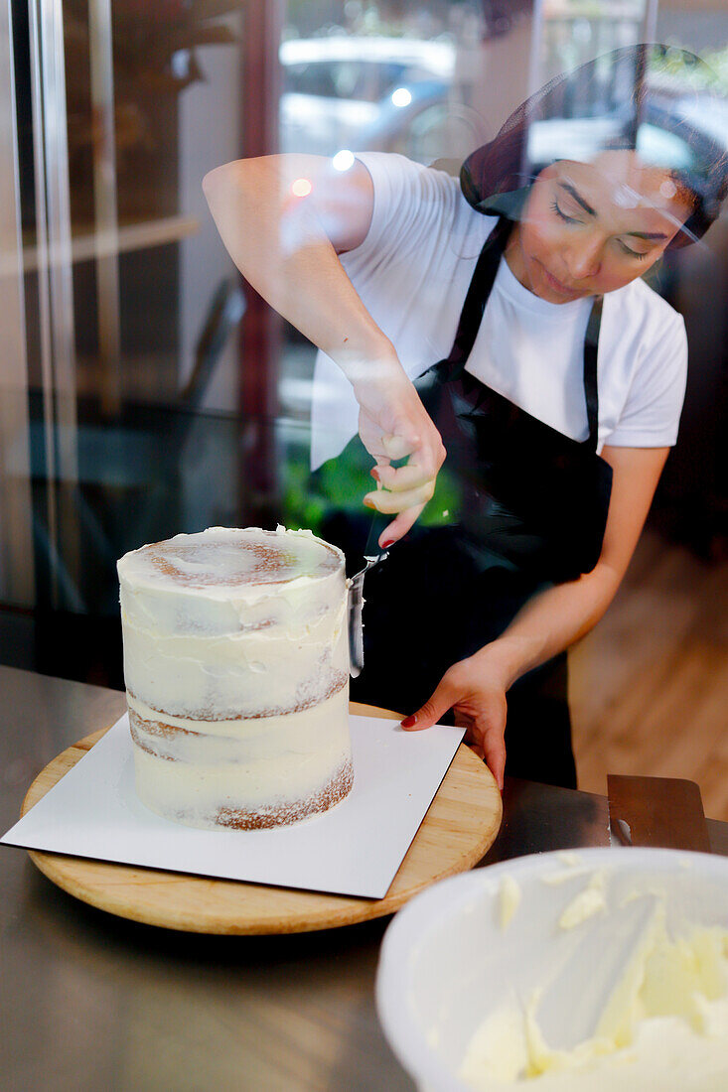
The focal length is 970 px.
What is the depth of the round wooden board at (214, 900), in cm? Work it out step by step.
Edge pixels: (21, 816), (495, 840)
True span: about 31.7 cm
Span in pixels = sqrt((495 - 21)^2 + (840 - 816)^2) = 475 px
Distance from the camera = focal length * true span / span in pixels = 970 * 31.7 / 475 = 64.7 cm
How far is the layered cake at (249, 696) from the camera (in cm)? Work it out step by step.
Edge pixels: (234, 528), (234, 829)
True span: about 21.5 cm
Span in pixels = 829 - 528 = 301 px
Distance from the camera = focal length * true span / span in pixels = 970 * 21.5 / 301 = 69.3 cm
